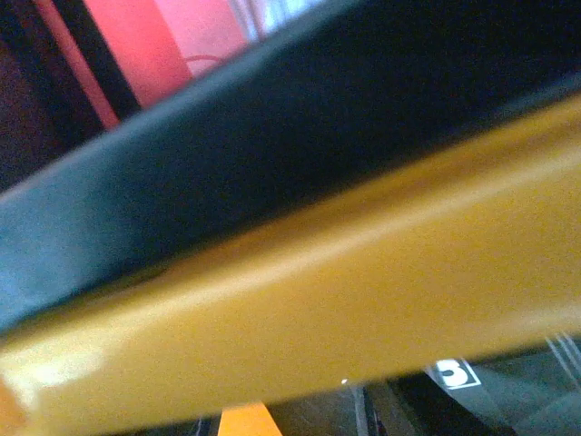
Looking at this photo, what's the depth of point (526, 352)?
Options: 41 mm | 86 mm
86 mm
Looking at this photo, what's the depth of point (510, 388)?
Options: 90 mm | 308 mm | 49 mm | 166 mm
90 mm
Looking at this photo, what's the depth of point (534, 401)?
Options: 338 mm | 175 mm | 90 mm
90 mm
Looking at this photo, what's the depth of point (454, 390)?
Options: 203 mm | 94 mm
94 mm
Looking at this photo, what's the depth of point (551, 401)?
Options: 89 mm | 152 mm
89 mm
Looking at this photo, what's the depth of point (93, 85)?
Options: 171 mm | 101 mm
101 mm
